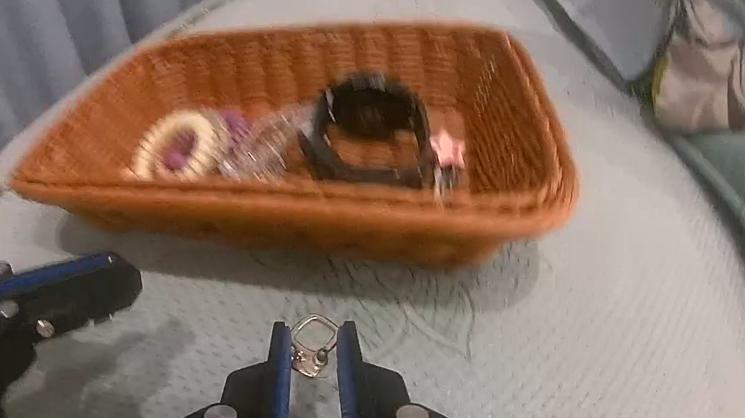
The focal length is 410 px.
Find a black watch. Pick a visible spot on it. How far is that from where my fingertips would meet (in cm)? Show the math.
Where the fingertips would meet: at (317, 351), depth ≈ 12.9 cm
Black watch: at (370, 106), depth ≈ 21.0 cm
Ahead = object depth - fingertip depth = 21.0 - 12.9 = 8.1 cm
Right of the fingertips ≈ 2.9 cm
Down from the fingertips ≈ -10.6 cm
Distance = √(ahead² + right² + down²) = √(8.1² + 2.9² + (-10.6)²) = 13.7 cm
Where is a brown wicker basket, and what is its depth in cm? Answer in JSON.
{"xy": [478, 85], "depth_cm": 25.0}
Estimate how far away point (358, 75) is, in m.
0.202
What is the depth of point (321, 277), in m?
0.196
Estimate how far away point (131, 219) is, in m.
0.210
